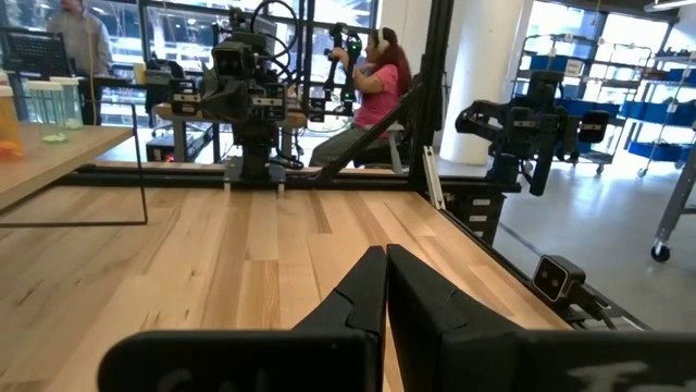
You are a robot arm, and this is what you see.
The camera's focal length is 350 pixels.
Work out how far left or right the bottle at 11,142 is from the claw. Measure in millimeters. left: 307 millimeters
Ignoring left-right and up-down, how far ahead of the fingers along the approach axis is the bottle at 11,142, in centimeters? 20.5 centimeters
